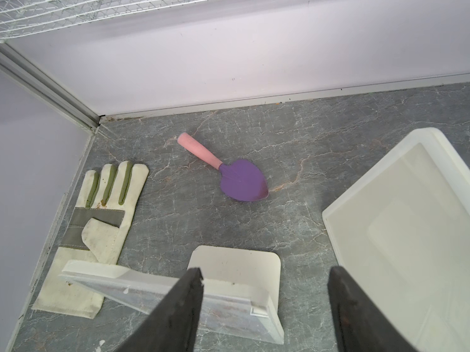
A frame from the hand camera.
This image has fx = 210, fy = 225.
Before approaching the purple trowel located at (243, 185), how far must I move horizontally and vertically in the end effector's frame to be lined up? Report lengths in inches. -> 1.2 to the left and 5.0 down
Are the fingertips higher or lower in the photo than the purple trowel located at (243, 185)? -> lower
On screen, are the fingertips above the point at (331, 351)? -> yes
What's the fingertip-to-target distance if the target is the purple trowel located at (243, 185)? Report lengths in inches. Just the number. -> 11.7
